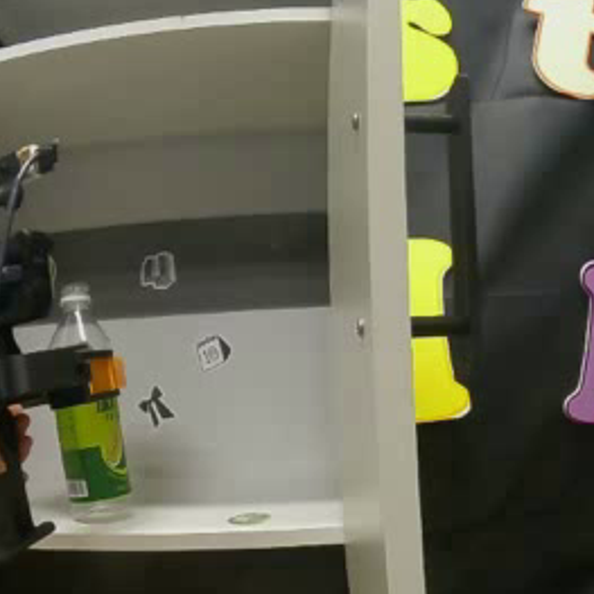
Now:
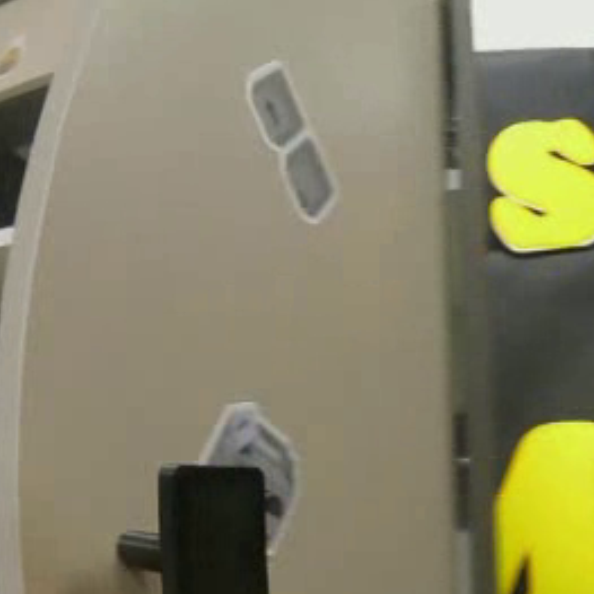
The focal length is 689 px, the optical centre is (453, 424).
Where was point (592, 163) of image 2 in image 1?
[444, 34]
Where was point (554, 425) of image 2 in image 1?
hidden
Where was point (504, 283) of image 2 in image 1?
hidden
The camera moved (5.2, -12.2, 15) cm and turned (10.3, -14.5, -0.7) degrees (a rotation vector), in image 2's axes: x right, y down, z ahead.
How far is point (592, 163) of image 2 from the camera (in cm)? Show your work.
Match in image 1: (444, 34)
Lens distortion: too large to triangulate
Depth ≈ 90.9 cm
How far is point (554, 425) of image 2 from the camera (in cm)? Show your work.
Match in image 1: hidden, so can't triangulate
Depth ≈ 85.6 cm
